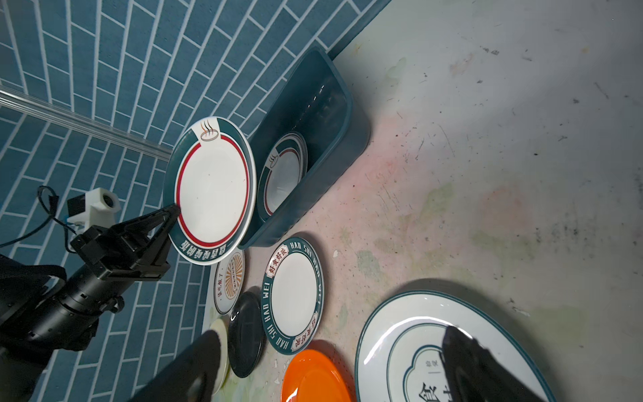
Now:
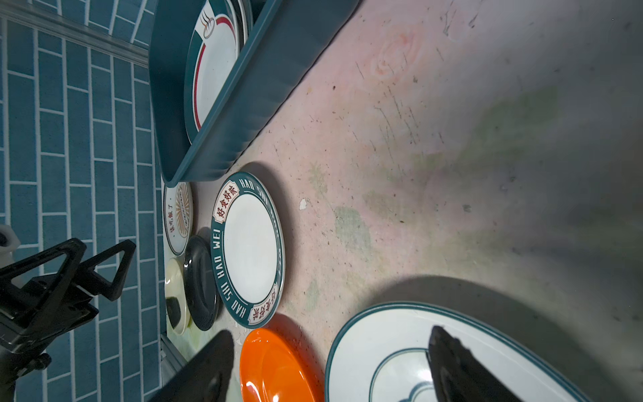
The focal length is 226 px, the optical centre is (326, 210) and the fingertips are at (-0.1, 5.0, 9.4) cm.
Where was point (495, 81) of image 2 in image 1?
[429, 181]
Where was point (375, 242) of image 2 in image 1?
[382, 267]
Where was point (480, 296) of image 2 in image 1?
[441, 284]
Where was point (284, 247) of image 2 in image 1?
[324, 282]
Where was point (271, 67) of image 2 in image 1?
[321, 176]
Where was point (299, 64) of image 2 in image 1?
[333, 175]
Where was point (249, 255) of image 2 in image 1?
[292, 298]
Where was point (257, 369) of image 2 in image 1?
[298, 382]
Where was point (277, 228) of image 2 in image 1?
[319, 270]
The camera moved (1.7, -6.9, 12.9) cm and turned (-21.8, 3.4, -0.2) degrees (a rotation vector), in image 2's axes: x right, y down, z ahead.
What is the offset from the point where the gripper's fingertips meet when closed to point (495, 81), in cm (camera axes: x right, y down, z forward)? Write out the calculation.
In image 1: (429, 181)
Lens distortion: small
Without the rotation = (429, 181) rotated by (21.8, -3.4, 0.2) degrees = (426, 87)
Shift in x = 426 - 495 = -69 px
Pixels from centre = 426 - 326 = 100 px
Depth = (focal length * move right - pixels from centre * move ahead) / shift = (226 * 1.7 - 100 * 12.9) / (-69) = (384.2 - 1290) / (-69) = -905.8 / (-69) = 13.1 cm
Right of the camera ~ 9.8 cm
Down from the camera ~ -7.0 cm
Offset = (right, down, depth) - fingertips = (9.8, -7.0, 13.1) - (-0.1, 5.0, 9.4) = (9.9, -12.0, 3.7) cm
Is that point where the fingertips would close? no
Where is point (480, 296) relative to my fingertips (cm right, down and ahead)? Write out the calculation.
In image 1: (441, 284)
Lens distortion: small
Without the rotation = (441, 284) rotated by (21.8, -3.4, 0.2) degrees = (419, 195)
Shift in y = 195 - 296 = -101 px
Pixels from centre = 195 - 210 = -15 px
Depth = (focal length * move down - pixels from centre * move ahead) / shift = (226 * (-6.9) - (-15) * 12.9) / (-101) = (-1559.4 - (-193.5)) / (-101) = -1365.9 / (-101) = 13.5 cm
Right of the camera ~ 9.2 cm
Down from the camera ~ 4.8 cm
Offset = (right, down, depth) - fingertips = (9.2, 4.8, 13.5) - (-0.1, 5.0, 9.4) = (9.3, -0.2, 4.1) cm
Is that point where the fingertips would close? no
